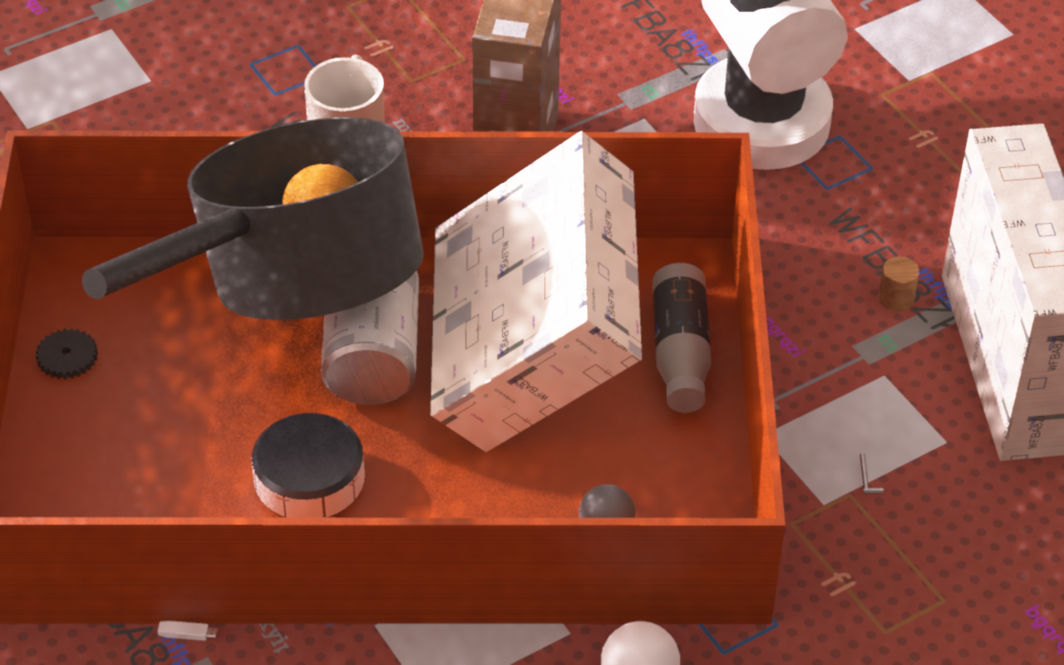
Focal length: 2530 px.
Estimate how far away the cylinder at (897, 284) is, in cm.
210.8
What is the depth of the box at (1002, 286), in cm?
197.5
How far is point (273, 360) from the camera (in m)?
2.038
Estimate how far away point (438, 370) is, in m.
1.966
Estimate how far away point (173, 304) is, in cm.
207.7
